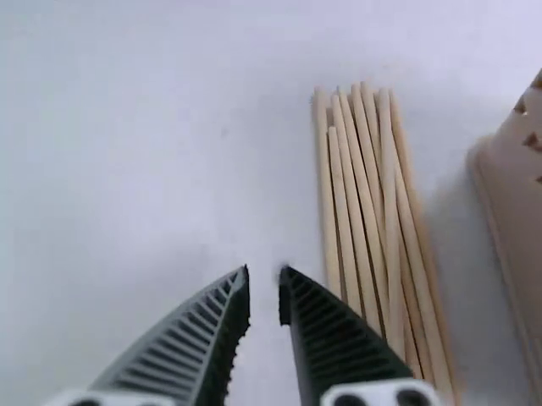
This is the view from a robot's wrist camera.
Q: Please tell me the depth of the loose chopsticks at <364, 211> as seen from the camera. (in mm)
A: 194 mm
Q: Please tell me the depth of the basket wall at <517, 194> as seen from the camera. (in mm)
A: 159 mm
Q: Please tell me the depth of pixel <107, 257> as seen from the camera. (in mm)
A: 207 mm
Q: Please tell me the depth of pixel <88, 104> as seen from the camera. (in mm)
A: 250 mm
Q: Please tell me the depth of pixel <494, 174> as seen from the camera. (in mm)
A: 178 mm
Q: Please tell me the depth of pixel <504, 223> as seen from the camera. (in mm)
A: 172 mm
